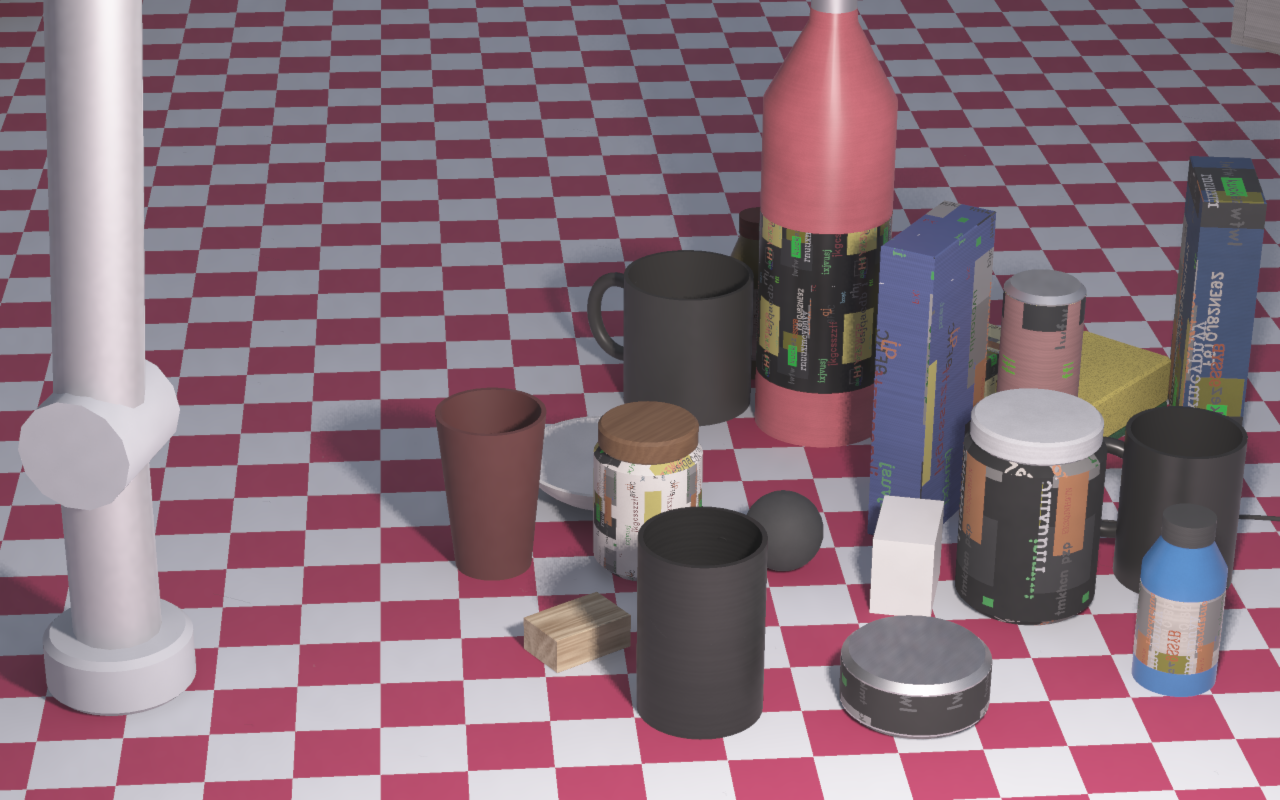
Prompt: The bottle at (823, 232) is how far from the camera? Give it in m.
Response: about 1.78 meters

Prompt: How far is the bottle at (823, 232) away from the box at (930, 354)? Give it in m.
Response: about 0.15 meters

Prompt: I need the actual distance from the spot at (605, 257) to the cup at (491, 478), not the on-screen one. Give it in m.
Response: about 0.53 meters

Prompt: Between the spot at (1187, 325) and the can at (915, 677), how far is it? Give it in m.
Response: about 0.43 meters

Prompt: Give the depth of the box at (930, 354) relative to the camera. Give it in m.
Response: about 1.67 meters

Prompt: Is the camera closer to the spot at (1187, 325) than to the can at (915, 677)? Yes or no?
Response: no

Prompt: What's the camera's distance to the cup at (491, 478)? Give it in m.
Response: about 1.64 meters

